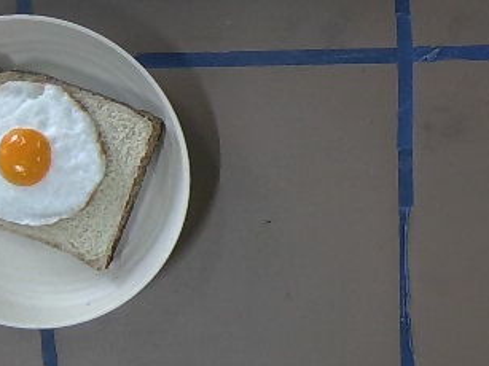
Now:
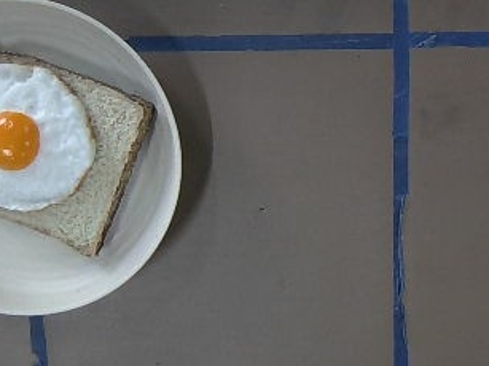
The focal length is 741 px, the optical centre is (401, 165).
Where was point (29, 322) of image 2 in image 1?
[40, 335]
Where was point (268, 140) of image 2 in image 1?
[274, 154]
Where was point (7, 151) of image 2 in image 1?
[19, 167]
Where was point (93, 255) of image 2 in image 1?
[103, 268]
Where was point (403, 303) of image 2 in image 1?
[409, 313]
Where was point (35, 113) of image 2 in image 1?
[47, 130]
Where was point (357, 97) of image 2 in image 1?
[362, 111]
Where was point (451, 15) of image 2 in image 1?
[454, 29]
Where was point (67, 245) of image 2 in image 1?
[78, 259]
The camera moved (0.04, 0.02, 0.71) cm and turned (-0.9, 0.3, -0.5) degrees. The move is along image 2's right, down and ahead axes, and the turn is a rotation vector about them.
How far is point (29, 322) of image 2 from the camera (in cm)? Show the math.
In image 1: (40, 335)
Lens distortion: small
With the camera's turn undone = (40, 335) rotated by (0.9, -0.3, 0.5) degrees = (35, 320)
Disparity in x = 35 - 29 = 6 px, too small to triangulate
Depth by eye ≈ 49.5 cm
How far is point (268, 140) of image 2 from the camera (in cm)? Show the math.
In image 1: (274, 154)
Lens distortion: small
With the camera's turn undone = (274, 154) rotated by (0.9, -0.3, 0.5) degrees = (270, 141)
Disparity in x = 270 - 268 = 2 px, too small to triangulate
Depth by eye ≈ 48.3 cm
